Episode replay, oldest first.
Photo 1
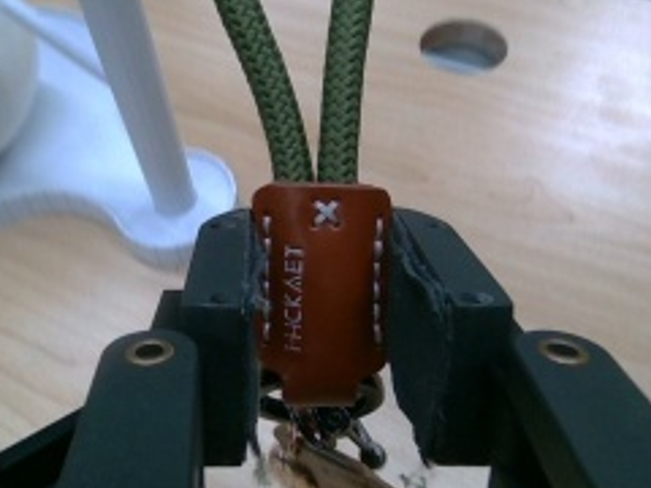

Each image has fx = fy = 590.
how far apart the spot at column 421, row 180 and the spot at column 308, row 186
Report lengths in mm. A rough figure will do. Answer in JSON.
{"estimate_mm": 203}
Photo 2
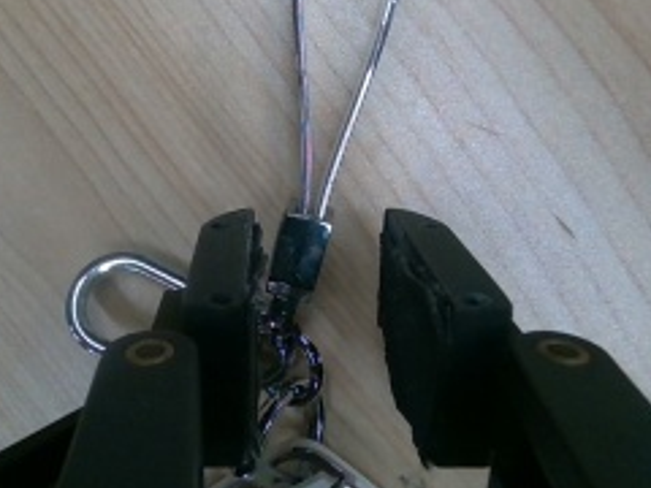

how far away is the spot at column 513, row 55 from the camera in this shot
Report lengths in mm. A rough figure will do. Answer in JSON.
{"estimate_mm": 119}
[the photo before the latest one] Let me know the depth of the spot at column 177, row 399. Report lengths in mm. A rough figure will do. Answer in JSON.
{"estimate_mm": 62}
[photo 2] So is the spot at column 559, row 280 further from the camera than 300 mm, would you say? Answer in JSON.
{"estimate": false}
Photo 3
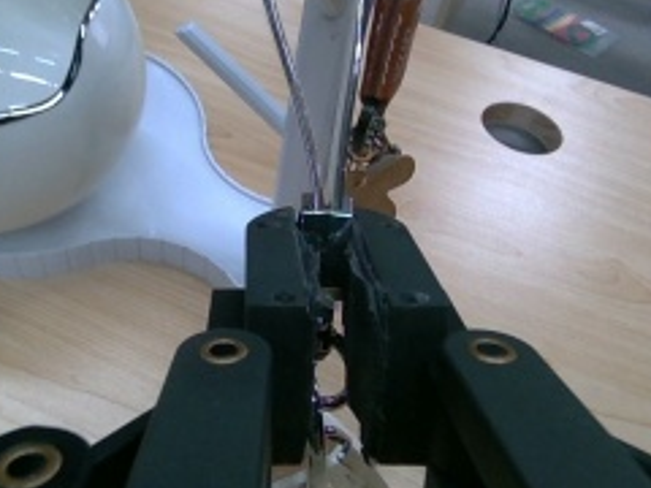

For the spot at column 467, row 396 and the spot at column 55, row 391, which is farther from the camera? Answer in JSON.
{"estimate": "spot at column 55, row 391"}
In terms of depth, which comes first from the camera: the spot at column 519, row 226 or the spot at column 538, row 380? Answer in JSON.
{"estimate": "spot at column 538, row 380"}
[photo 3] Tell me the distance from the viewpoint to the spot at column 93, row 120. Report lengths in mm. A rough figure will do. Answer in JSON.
{"estimate_mm": 201}
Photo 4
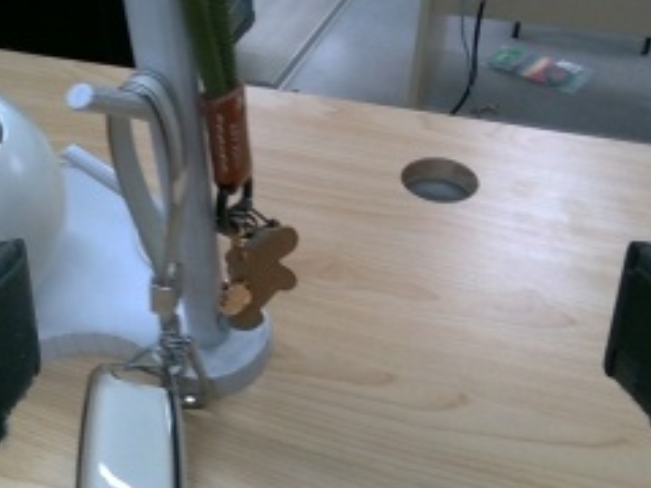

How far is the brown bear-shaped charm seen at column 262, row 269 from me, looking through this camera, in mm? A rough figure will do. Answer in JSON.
{"estimate_mm": 252}
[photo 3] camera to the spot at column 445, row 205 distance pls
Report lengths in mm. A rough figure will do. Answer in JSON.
{"estimate_mm": 314}
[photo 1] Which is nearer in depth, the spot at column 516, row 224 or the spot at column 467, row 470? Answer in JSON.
{"estimate": "spot at column 467, row 470"}
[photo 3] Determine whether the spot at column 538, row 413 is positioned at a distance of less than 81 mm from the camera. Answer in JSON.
{"estimate": true}
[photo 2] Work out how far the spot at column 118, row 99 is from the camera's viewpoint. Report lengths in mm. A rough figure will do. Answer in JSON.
{"estimate_mm": 117}
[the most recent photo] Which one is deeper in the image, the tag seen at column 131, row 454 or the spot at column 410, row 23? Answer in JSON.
{"estimate": "spot at column 410, row 23"}
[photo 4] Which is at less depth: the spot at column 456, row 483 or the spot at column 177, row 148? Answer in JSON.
{"estimate": "spot at column 177, row 148"}
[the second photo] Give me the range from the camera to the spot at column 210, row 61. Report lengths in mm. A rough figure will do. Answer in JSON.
{"estimate_mm": 117}
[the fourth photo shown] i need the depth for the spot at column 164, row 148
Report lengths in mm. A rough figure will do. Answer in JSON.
{"estimate_mm": 187}
